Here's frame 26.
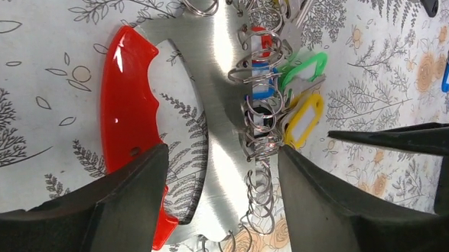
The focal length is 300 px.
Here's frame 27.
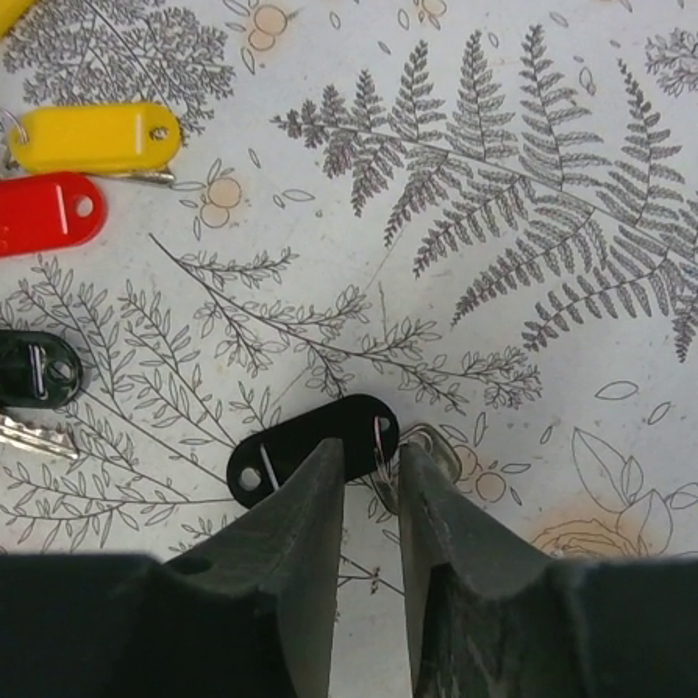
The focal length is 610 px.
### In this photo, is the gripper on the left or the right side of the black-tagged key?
Right

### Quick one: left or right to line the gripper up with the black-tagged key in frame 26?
Right

